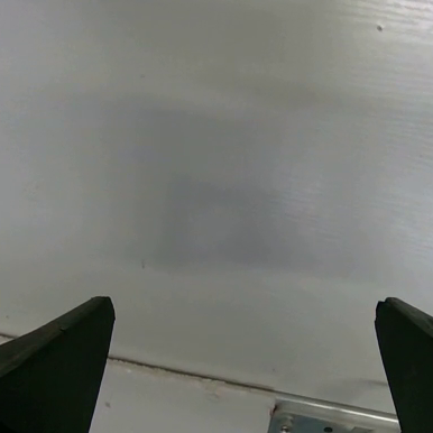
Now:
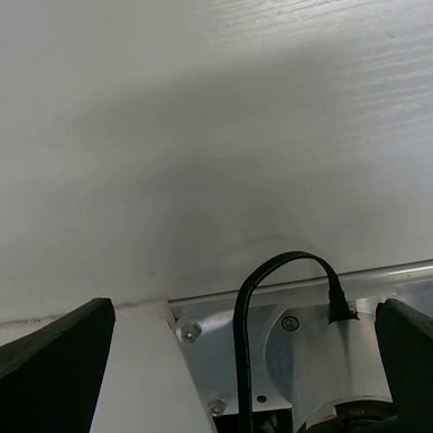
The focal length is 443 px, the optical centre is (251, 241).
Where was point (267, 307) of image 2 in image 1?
[360, 429]
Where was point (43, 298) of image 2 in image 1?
[166, 353]
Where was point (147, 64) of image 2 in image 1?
[365, 236]
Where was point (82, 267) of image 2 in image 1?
[216, 344]
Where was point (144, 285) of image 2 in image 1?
[261, 374]
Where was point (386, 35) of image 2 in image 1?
out of view
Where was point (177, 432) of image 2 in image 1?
out of view
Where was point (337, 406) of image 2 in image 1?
moved
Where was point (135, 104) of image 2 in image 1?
[337, 257]
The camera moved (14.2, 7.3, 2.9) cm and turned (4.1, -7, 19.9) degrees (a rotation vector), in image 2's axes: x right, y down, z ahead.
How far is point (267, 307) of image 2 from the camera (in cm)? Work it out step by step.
In image 1: (360, 429)
Lens distortion: small
Corrected for the turn = (360, 429) rotated by (-4.1, 7, -19.9) degrees = (492, 415)
Disparity in x = 492 - 267 = 225 px
Pixels from centre = 492 - 251 = 241 px
Depth = (focal length * move right - pixels from centre * move ahead) / disparity = (443 * 14.2 - 241 * 2.9) / 225 = (6290.6 - 698.9) / 225 = 5591.7 / 225 = 24.9 cm
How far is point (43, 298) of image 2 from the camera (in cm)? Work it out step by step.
In image 1: (166, 353)
Lens distortion: small
Corrected for the turn = (166, 353) rotated by (-4.1, 7, -19.9) degrees = (268, 399)
Disparity in x = 268 - 43 = 225 px
Pixels from centre = 268 - 251 = 17 px
Depth = (focal length * move right - pixels from centre * move ahead) / disparity = (443 * 14.2 - 17 * 2.9) / 225 = (6290.6 - 49.3) / 225 = 6241.3 / 225 = 27.7 cm
